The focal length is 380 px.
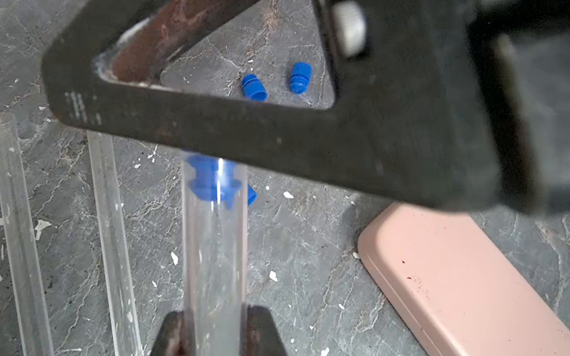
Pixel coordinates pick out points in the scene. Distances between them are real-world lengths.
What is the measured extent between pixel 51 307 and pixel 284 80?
0.213 m

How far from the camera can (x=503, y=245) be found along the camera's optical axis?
12.36 inches

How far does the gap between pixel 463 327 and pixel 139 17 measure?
0.794 feet

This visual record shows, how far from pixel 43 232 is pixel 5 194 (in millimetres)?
33

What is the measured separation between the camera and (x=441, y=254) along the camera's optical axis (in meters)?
0.260

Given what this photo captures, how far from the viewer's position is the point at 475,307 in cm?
25.5

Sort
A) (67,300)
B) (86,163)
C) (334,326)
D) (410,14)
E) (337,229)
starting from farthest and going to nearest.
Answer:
(337,229), (334,326), (86,163), (67,300), (410,14)

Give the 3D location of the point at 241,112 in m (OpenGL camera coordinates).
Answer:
(-0.007, 0.010, -0.062)

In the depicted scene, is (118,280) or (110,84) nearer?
(110,84)

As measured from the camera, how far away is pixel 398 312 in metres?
0.266

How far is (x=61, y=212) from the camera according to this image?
0.219 metres

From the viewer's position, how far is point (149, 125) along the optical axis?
70mm

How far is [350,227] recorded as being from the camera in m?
0.280

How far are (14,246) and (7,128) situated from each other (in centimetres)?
7.2

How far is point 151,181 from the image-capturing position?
9.59 inches

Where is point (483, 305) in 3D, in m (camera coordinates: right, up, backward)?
(0.110, -0.065, -0.257)

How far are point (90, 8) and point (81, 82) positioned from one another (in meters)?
0.015

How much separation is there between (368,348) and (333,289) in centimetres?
3.5

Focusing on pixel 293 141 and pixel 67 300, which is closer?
pixel 293 141

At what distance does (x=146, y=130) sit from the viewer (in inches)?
2.77

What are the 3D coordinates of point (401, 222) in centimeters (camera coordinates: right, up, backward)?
(6.8, -2.3, -25.9)

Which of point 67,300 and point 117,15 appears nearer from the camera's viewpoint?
point 117,15

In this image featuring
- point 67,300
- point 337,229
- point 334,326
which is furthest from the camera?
point 337,229
